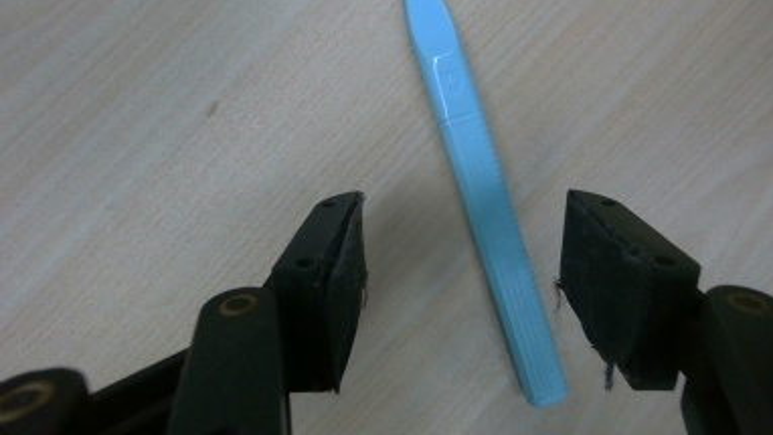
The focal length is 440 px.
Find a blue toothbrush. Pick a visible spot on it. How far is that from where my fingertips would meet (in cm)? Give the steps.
Where the fingertips would meet: at (466, 221), depth ≈ 11.4 cm
Blue toothbrush: at (448, 79), depth ≈ 11.8 cm
Ahead = object depth - fingertip depth = 11.8 - 11.4 = 0.4 cm
Right of the fingertips ≈ -0.4 cm
Down from the fingertips ≈ -3.8 cm
Straight-line distance = √(ahead² + right² + down²) = √(0.4² + (-0.4)² + (-3.8)²) = 3.8 cm
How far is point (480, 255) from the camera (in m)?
0.128
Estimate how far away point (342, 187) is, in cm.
12.4
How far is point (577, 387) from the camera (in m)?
0.134
